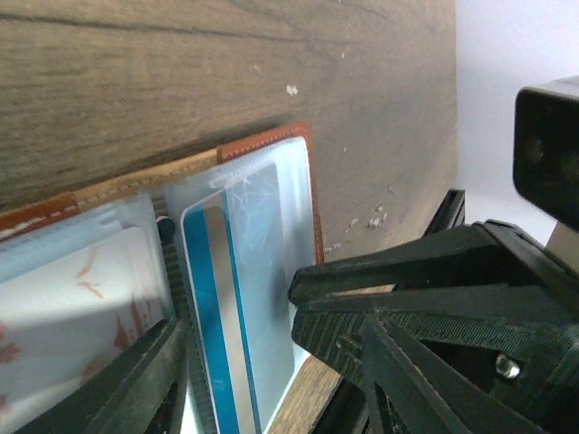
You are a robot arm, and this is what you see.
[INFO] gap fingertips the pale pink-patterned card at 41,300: 5.2cm
